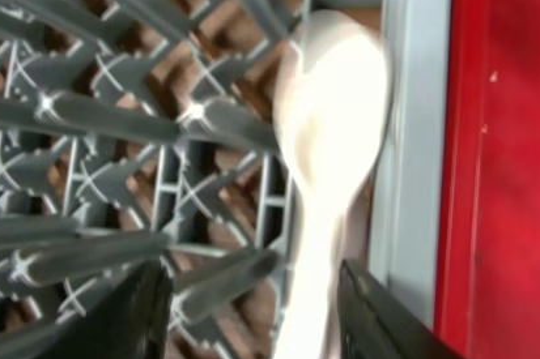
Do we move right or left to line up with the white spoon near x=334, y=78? The side of the gripper that the white spoon near x=334, y=78 is on is the right.
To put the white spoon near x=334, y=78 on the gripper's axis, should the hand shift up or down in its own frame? To aim directly at the white spoon near x=334, y=78, the end effector must shift, in its own frame, up.
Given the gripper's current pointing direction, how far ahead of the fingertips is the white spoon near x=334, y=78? The forward offset of the white spoon near x=334, y=78 from the gripper's fingertips along the tool axis is 0.050 metres.
